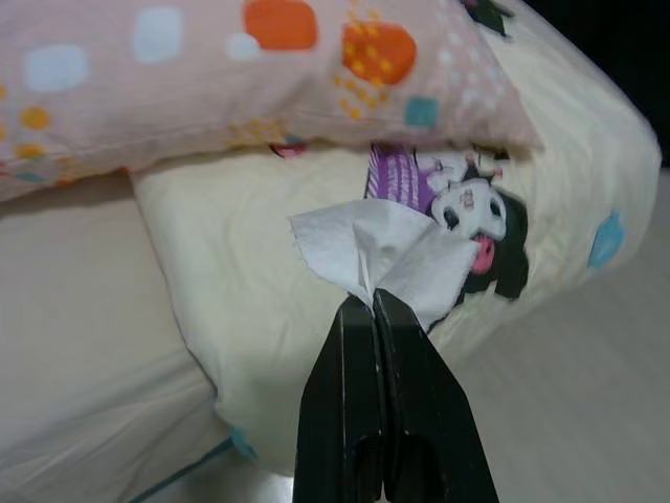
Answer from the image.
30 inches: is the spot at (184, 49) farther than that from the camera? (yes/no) no
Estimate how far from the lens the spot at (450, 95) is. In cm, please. I'd say 41 centimetres.
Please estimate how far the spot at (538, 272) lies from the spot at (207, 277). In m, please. Close to 0.37 metres.
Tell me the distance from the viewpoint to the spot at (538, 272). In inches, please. The depth is 20 inches.
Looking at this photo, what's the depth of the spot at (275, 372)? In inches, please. The spot at (275, 372) sits about 14 inches away.
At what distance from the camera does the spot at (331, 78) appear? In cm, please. About 37 centimetres.
